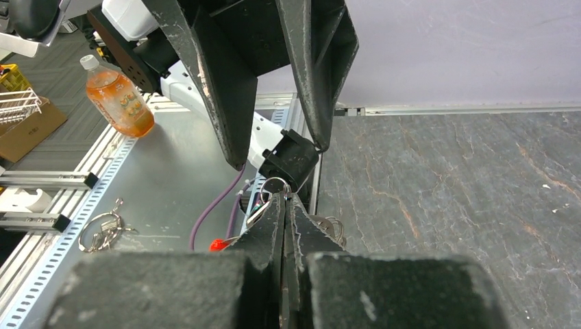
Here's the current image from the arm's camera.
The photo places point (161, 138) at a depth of 28 inches.
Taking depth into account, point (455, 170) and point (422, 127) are 5 inches apart.
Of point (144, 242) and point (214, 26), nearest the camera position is point (214, 26).
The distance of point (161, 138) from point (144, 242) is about 11 inches.
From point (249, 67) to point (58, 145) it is 96 inches.
